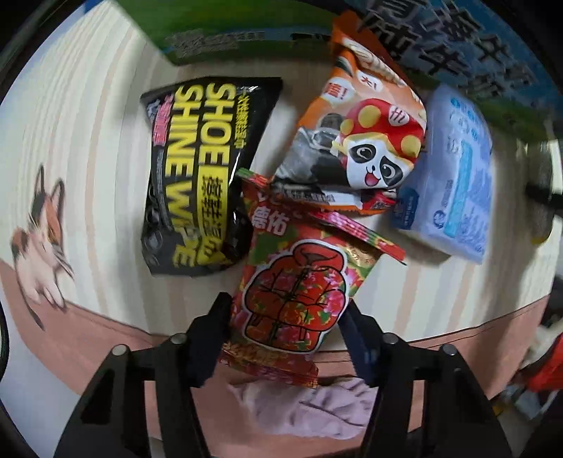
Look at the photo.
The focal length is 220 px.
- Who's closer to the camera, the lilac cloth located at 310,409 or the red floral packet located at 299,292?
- The red floral packet
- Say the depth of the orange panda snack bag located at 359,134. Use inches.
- 2.8 inches
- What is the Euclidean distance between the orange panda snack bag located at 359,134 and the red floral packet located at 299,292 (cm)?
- 6.9 centimetres
